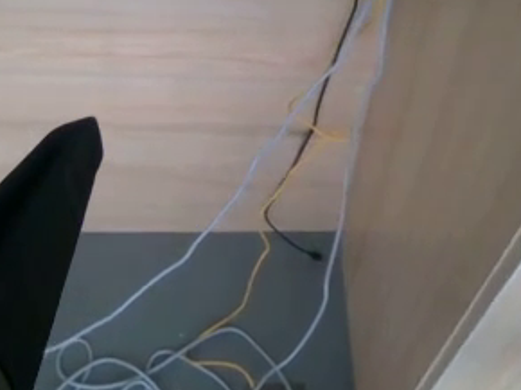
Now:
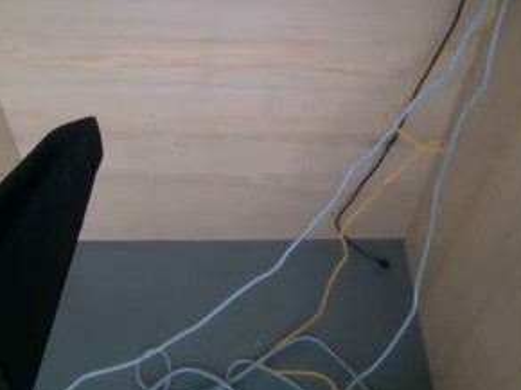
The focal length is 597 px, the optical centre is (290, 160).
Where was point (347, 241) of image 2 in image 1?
[274, 233]
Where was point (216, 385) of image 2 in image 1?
[134, 375]
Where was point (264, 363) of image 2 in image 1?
[185, 354]
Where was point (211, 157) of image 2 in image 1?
[130, 147]
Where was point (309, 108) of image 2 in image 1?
[221, 98]
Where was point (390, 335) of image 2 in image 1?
[314, 326]
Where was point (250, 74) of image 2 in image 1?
[156, 64]
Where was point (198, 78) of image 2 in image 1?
[104, 67]
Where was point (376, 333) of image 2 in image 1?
[300, 325]
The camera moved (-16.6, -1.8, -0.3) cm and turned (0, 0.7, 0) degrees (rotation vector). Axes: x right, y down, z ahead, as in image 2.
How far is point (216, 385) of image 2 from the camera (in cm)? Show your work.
In image 1: (134, 375)
Lens distortion: small
Corrected for the turn = (134, 375) rotated by (0, -0.7, 0) degrees = (126, 376)
Shift in x = 126 - 216 = -90 px
Pixels from centre = 126 - 290 = -164 px
Depth = (focal length * move right - pixels from centre * move ahead) / shift = (597 * (-16.6) - (-164) * (-0.3)) / (-90) = (-9910.2 - 49.2) / (-90) = -9959.4 / (-90) = 110.7 cm
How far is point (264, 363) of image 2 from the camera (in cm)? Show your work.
In image 1: (185, 354)
Lens distortion: small
Corrected for the turn = (185, 354) rotated by (0, -0.7, 0) degrees = (177, 354)
Shift in x = 177 - 264 = -87 px
Pixels from centre = 177 - 290 = -113 px
Depth = (focal length * move right - pixels from centre * move ahead) / shift = (597 * (-16.6) - (-113) * (-0.3)) / (-87) = (-9910.2 - 33.9) / (-87) = -9944.1 / (-87) = 114.3 cm
